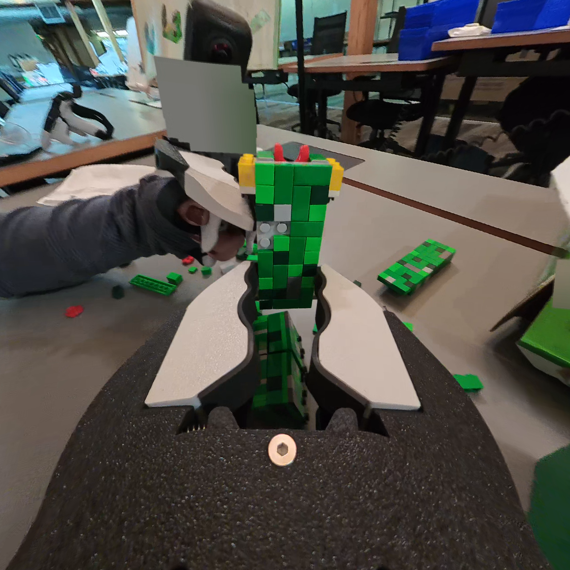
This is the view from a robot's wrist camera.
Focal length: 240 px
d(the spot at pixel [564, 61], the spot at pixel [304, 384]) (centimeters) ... 163.0
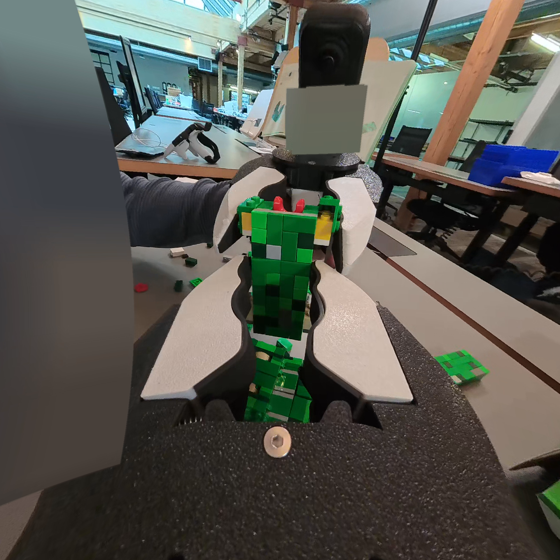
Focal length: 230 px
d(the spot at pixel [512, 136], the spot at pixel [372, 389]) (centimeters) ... 436.2
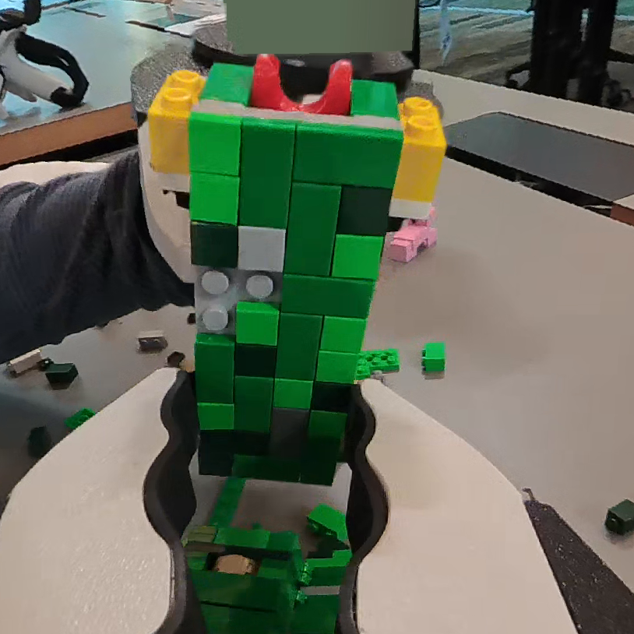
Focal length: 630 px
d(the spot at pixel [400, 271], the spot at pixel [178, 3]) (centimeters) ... 151.3
